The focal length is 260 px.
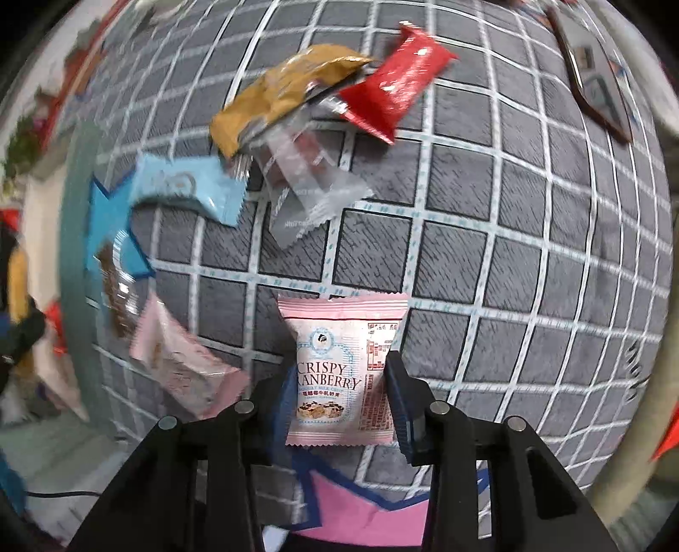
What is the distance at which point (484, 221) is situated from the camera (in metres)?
0.124

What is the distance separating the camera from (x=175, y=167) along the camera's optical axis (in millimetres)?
133

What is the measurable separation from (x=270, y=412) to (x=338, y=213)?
0.098 meters

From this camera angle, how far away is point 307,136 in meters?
0.126

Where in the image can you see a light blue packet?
(186, 191)

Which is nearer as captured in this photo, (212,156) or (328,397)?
(328,397)

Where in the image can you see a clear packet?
(306, 178)

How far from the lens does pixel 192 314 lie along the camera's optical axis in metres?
0.144

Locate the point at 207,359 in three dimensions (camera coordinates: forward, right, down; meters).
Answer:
(0.144, -0.083, 0.043)

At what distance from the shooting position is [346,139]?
0.125 m

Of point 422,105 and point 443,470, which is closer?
point 443,470

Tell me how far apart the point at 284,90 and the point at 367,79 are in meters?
0.047

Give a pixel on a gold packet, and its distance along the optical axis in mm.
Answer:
(279,88), 115 mm

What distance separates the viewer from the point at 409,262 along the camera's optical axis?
131 mm

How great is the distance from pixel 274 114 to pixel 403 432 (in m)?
0.160

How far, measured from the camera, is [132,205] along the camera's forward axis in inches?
5.50

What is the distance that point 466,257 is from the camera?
0.127 metres

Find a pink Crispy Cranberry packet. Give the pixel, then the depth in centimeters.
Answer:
(343, 369), 10.8 centimeters

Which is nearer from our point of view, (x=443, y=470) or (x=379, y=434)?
(x=443, y=470)

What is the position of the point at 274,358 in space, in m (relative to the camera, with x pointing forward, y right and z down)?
(0.143, -0.038, 0.039)

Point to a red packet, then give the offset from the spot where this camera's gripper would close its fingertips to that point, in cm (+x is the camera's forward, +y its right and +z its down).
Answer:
[394, 80], offset (-2.4, 2.7, -14.8)

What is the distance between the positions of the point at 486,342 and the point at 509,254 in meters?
0.051
